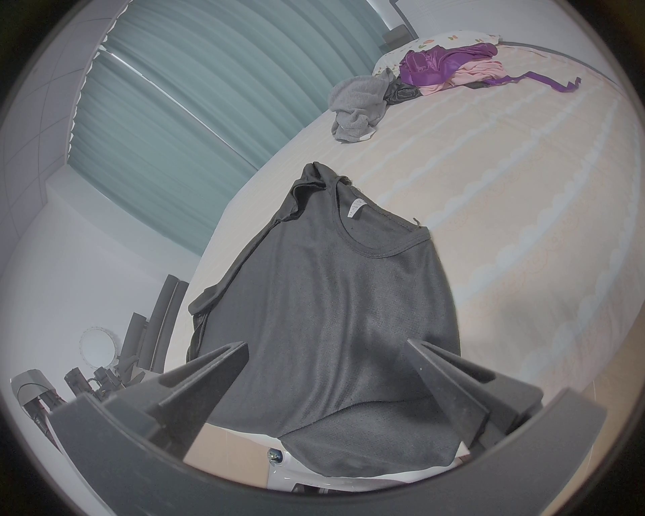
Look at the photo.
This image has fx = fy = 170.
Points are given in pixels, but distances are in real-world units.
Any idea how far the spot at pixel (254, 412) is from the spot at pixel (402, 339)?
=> 20.3 centimeters
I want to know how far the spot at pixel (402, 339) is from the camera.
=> 12.4 centimeters
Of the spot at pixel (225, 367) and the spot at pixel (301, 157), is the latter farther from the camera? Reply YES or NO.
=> YES
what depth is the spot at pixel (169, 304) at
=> 163.8 centimeters
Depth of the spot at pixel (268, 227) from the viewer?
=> 39.5 centimeters
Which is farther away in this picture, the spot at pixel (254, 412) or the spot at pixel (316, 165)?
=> The spot at pixel (316, 165)
